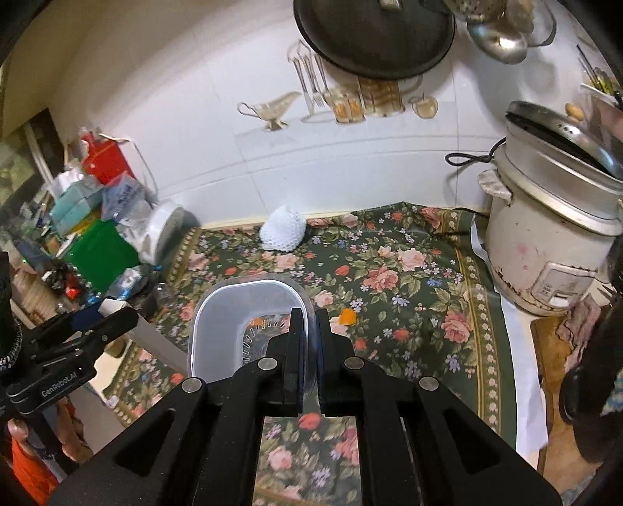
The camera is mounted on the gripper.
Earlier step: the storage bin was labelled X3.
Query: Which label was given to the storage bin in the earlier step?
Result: X3
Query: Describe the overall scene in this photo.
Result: A cluttered kitchen counter is covered by a dark floral cloth, with a translucent plastic container and a crumpled white item on it. Behind it is a white tiled wall with printed kitchen motifs and hanging metal cookware. Black gripper jaws reach in from the bottom, and assorted household items are piled at the left.
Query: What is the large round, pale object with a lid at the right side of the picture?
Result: A cooking pot
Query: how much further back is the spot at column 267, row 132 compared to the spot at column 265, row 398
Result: By about 347 mm.
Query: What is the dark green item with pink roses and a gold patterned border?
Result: A tablecloth
